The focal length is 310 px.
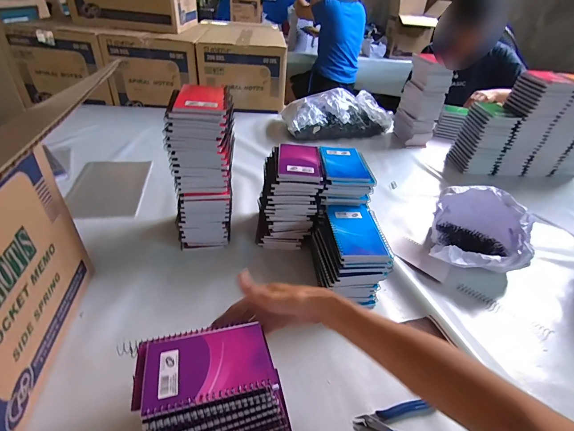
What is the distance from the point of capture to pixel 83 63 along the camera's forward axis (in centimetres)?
118.1

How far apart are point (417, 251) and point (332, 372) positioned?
330 millimetres

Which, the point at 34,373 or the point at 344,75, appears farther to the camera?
the point at 344,75

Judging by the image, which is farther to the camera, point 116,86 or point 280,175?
point 116,86

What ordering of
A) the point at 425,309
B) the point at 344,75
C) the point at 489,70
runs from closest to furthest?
the point at 425,309 < the point at 489,70 < the point at 344,75

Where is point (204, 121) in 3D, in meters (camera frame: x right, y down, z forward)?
(-0.131, -0.150, 0.489)

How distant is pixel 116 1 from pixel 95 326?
132.2cm

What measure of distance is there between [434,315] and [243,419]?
365 millimetres

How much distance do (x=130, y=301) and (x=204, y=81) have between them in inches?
38.62

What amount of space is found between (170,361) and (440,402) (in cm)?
29.2

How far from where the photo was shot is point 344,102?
3.738ft

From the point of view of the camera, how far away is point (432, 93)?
101.7 centimetres

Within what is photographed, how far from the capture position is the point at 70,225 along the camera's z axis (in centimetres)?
48.5

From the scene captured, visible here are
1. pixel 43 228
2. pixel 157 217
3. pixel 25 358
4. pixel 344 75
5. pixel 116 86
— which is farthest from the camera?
pixel 344 75

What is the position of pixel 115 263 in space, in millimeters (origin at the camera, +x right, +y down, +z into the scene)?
(-317, 89, 566)

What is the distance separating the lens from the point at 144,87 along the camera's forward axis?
1.237 metres

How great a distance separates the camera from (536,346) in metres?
0.506

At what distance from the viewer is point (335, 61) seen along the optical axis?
2129mm

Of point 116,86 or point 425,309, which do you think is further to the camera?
point 116,86

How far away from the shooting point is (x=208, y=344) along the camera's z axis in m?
0.355

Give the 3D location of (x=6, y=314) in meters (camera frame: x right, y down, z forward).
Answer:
(-0.312, 0.109, 0.340)

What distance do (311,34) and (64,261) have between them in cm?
267.2

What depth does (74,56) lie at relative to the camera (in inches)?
45.81
